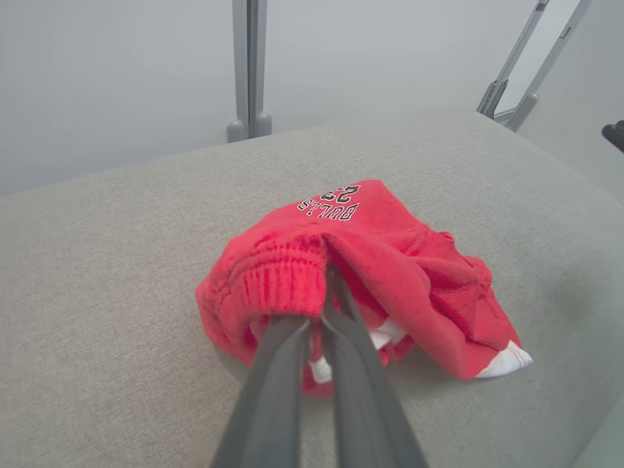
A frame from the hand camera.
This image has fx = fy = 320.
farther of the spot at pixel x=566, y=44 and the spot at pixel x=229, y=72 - The spot at pixel x=566, y=44
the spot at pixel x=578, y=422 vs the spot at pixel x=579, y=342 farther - The spot at pixel x=579, y=342
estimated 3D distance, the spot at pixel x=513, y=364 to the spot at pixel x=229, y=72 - 679 millimeters
